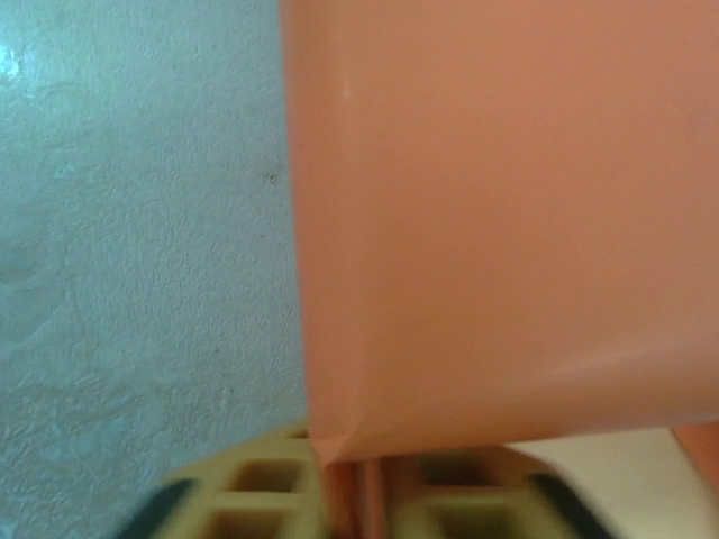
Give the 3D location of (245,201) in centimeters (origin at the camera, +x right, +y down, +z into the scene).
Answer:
(-3.0, -1.8, 12.0)

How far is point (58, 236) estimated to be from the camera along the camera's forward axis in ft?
0.385

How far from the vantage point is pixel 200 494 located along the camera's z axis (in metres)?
0.060

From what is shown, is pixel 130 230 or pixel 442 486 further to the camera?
pixel 130 230

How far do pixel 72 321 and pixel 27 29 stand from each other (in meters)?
0.086

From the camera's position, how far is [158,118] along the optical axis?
12.2cm

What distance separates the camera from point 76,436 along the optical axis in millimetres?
111

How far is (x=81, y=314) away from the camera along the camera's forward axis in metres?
0.115

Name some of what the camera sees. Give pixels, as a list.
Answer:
- paper (494, 225)

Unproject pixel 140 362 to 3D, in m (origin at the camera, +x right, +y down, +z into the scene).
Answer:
(-0.056, 0.025, 0.114)

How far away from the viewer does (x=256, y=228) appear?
0.119m

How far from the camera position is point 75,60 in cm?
12.4

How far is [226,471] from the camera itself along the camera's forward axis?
67 millimetres

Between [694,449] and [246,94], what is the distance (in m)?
0.154

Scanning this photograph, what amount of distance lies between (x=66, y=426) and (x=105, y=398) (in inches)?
0.46

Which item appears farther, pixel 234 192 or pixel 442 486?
pixel 234 192

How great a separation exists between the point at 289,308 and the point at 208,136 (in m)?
0.053
